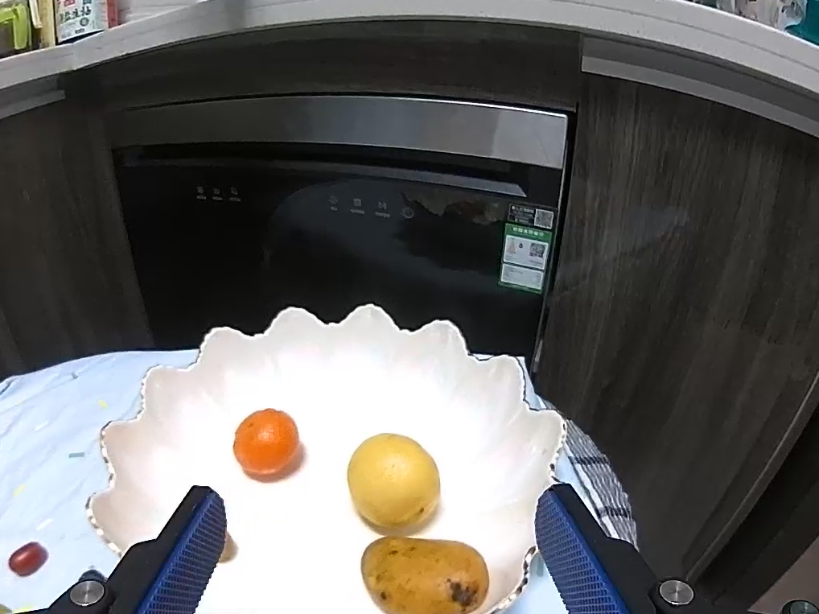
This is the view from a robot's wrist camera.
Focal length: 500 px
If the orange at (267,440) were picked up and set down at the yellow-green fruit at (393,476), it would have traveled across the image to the right.
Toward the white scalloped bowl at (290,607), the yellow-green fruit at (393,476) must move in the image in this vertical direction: down.
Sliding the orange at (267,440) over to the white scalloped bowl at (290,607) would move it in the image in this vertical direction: down.
